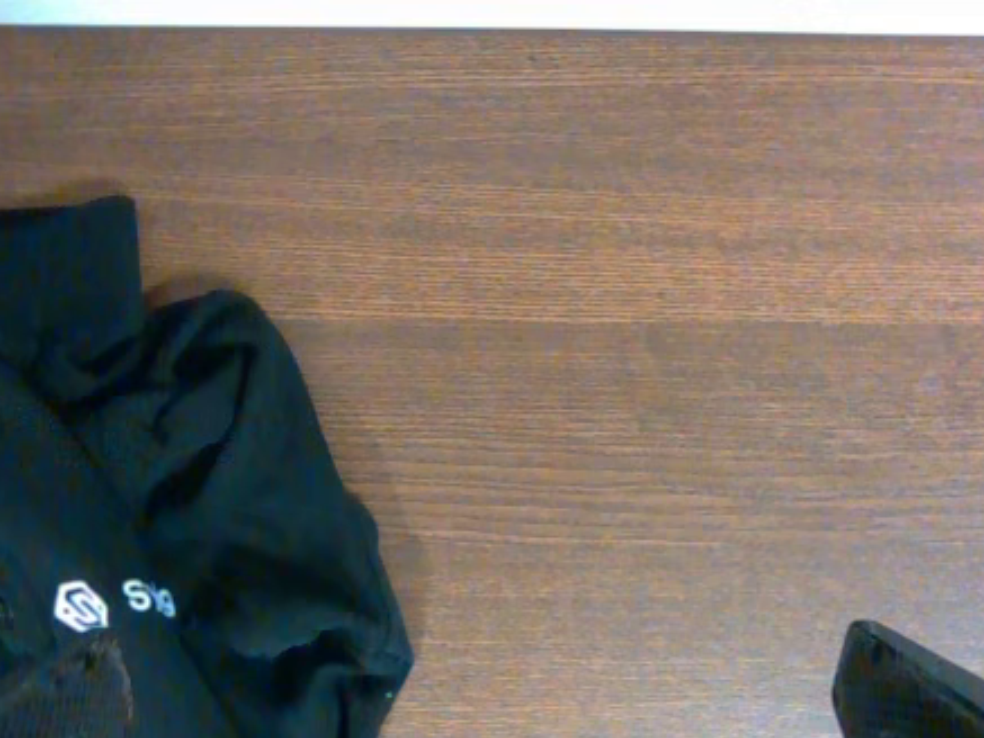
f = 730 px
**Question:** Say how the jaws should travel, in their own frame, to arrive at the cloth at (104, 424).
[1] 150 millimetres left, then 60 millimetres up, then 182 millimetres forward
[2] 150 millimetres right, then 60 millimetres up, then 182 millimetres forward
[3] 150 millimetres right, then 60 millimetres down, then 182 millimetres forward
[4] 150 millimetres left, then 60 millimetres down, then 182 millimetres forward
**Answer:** [4] 150 millimetres left, then 60 millimetres down, then 182 millimetres forward

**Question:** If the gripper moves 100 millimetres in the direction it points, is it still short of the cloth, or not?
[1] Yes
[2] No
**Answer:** [1] Yes

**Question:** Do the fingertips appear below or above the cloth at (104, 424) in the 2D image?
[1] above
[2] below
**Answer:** [2] below

